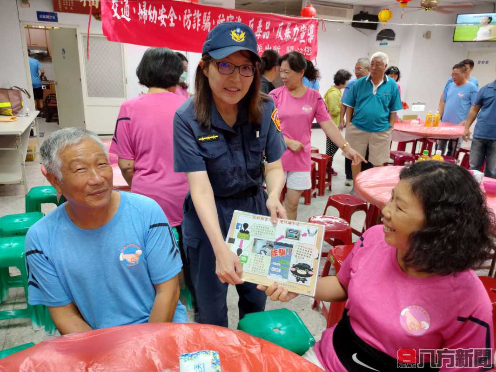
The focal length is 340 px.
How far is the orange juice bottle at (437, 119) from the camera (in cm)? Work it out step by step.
Opposite edges: (437, 111), (435, 126)
Physical span ~ 23.5 cm
Apparent span = sqrt((437 - 435)**2 + (126 - 111)**2) = 15 px
Distance from the camera = focal length * physical span / apparent span = 340 * 23.5 / 15 = 532.7 cm
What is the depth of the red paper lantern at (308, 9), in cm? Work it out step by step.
Opposite edges: (300, 12), (316, 12)
Physical span ~ 26.4 cm
Apparent span = 316 - 300 = 16 px
Distance from the camera = focal length * physical span / apparent span = 340 * 26.4 / 16 = 561.0 cm
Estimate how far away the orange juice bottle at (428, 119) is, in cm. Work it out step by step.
Opposite edges: (429, 111), (427, 126)
Physical span ~ 22.9 cm
Apparent span = sqrt((429 - 427)**2 + (126 - 111)**2) = 15 px
Distance from the camera = focal length * physical span / apparent span = 340 * 22.9 / 15 = 519.1 cm
